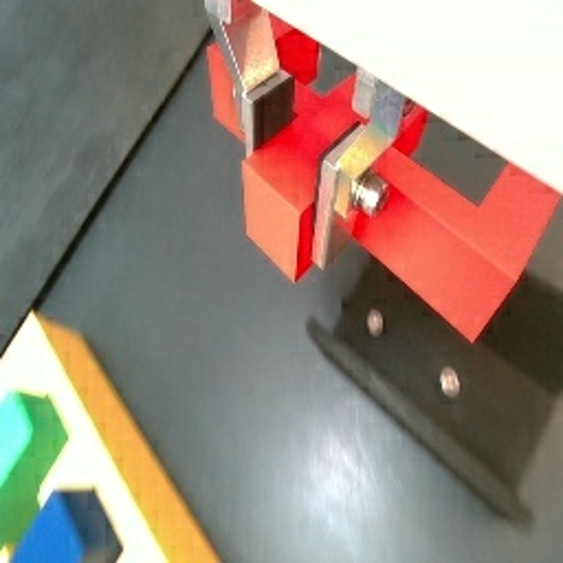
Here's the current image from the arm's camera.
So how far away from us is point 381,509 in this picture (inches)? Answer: 8.0 in
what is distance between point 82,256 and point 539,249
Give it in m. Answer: 0.399 m
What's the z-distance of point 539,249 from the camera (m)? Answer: 0.215 m
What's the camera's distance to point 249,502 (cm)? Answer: 23.1 cm
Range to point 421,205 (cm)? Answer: 13.3 cm
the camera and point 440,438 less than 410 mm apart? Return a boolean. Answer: true
